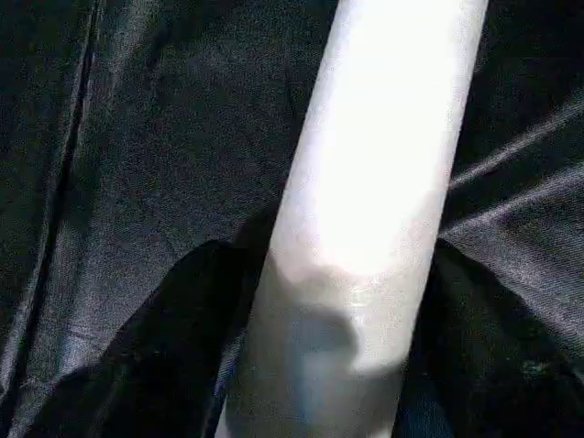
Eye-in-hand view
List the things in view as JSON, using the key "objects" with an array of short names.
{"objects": ["white cylinder", "dark fabric", "black gripper fingers"]}
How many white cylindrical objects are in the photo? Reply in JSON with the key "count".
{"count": 1}
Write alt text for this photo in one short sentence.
A smooth white cylinder lies over dark, wrinkled fabric between two black gripper fingers.
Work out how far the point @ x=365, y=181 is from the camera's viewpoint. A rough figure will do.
around 8 centimeters
